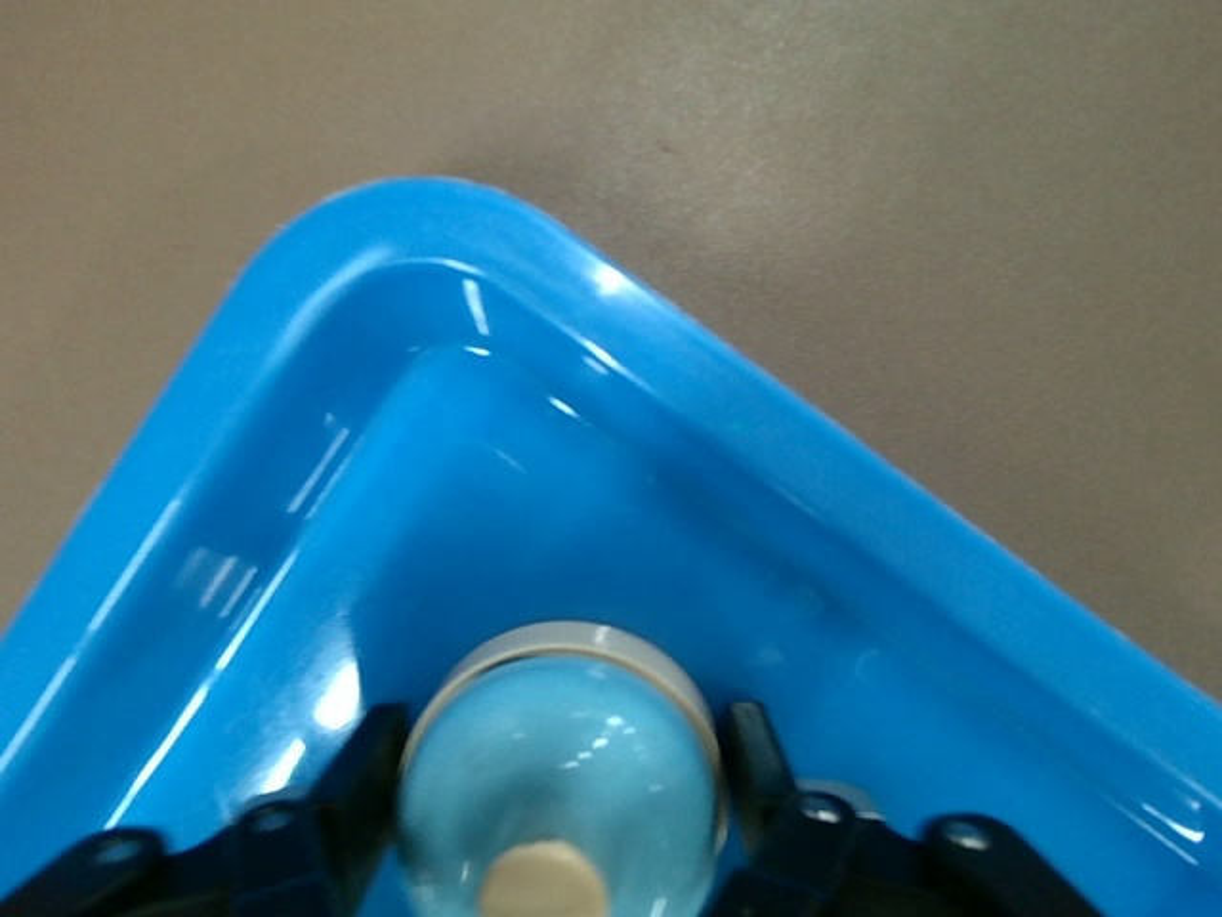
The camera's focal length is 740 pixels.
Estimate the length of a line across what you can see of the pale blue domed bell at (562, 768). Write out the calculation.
Physical size ≈ 5.7 cm
Endpoints: (400, 768), (722, 768)
Size in the image = 722 − 400 = 322 px
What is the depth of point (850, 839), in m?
0.10
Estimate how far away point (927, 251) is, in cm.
14.4
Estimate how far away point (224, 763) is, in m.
0.15
